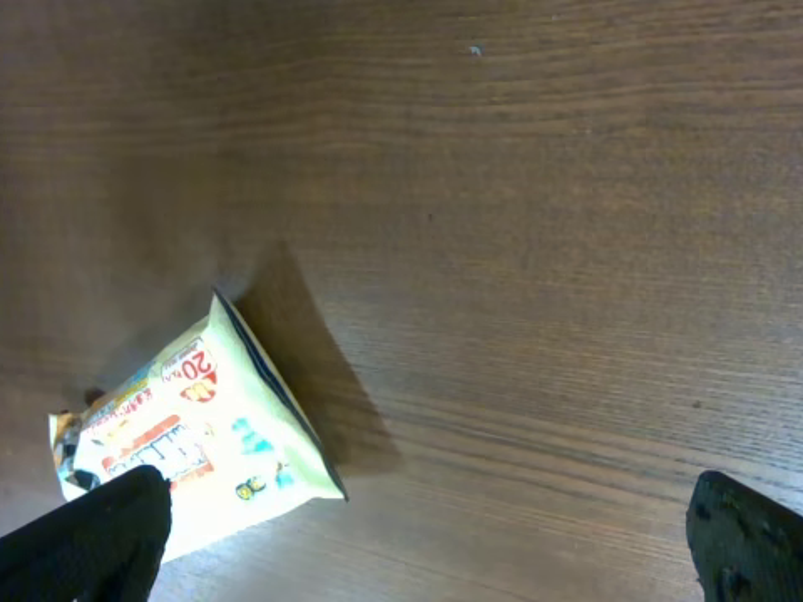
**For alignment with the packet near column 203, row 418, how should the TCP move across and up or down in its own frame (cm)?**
left: 12.8 centimetres; down: 11.8 centimetres

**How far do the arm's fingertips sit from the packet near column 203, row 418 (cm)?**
24.9 centimetres

